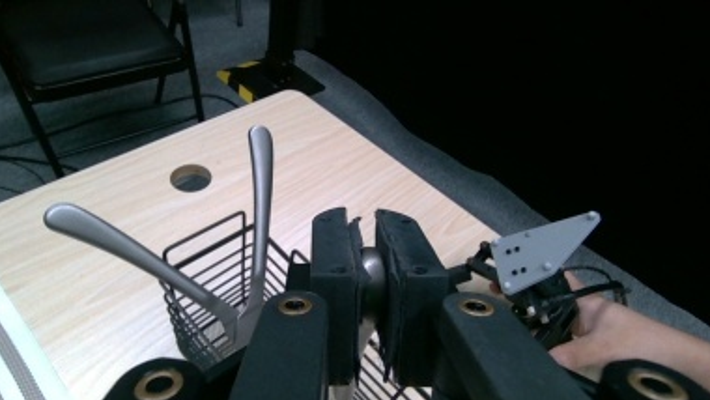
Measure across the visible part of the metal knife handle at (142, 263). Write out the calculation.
Actual size ≈ 13.1 cm
Endpoints: (50, 208), (234, 319)
Apparent size = √((234 - 50)² + (319 - 208)²) = 215 px
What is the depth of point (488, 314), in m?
0.069
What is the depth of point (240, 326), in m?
0.288
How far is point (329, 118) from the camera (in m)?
0.623
